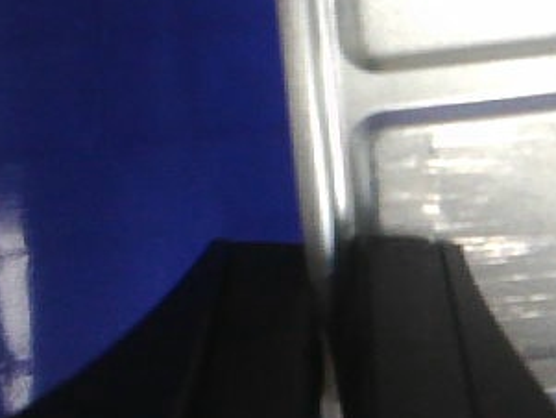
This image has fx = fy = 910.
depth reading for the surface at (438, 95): 4.9 inches
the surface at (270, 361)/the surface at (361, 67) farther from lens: The surface at (361, 67)
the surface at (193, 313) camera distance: 3.8 inches
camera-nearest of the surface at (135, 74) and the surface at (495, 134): The surface at (495, 134)
